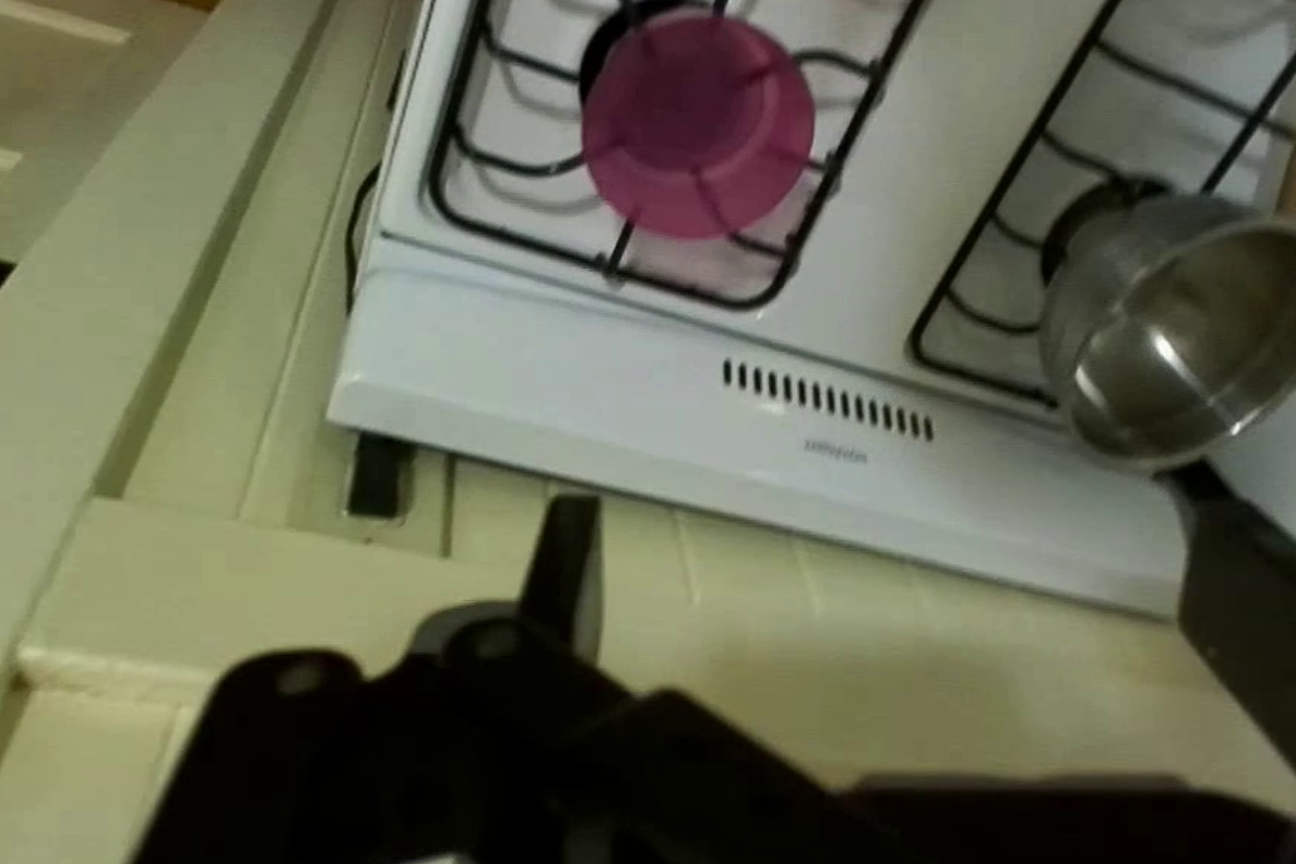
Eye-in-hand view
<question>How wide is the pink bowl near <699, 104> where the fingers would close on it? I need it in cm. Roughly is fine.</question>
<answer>About 12 centimetres, judging by the image.</answer>
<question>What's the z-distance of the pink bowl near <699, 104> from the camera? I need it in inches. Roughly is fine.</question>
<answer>About 22 inches from the camera.</answer>
